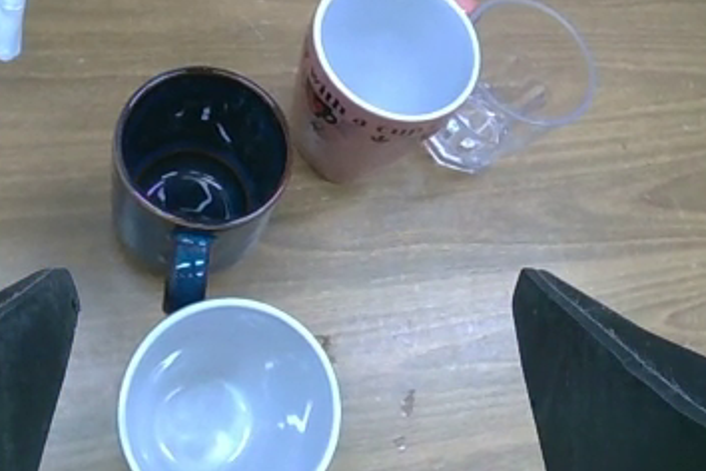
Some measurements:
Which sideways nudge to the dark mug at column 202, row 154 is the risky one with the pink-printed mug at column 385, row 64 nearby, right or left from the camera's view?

right

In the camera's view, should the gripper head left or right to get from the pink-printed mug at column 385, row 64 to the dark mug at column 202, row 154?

left

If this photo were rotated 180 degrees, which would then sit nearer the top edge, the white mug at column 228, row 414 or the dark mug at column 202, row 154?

the white mug

